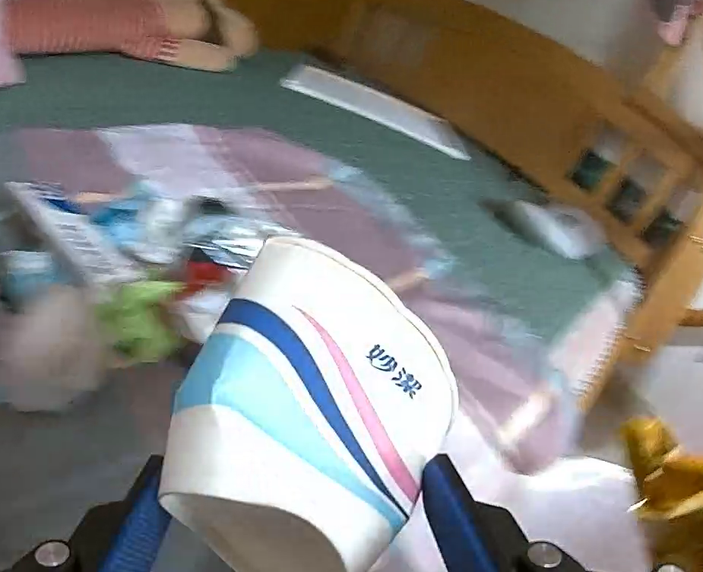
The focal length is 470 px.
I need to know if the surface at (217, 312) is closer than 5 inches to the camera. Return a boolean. false
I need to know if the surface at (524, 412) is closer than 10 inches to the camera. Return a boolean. false
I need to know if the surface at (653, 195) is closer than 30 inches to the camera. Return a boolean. false
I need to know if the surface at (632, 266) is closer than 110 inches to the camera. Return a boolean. true
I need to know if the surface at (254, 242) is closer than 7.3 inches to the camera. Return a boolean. false
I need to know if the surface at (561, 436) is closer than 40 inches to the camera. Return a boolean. true
